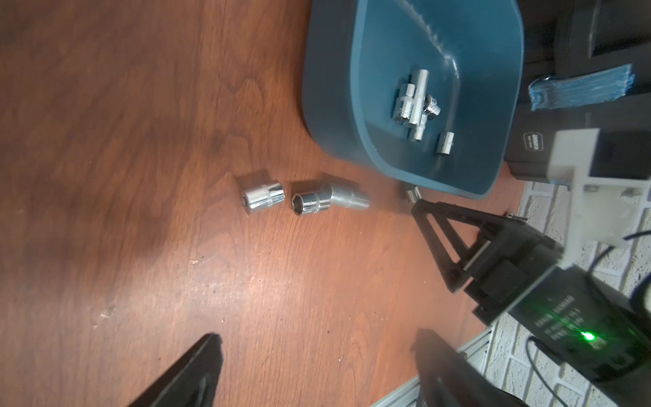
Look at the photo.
move to the short socket at 261,197 in tool frame (m; use signs: + is left and down and forward):
(0.04, -0.03, 0.07)
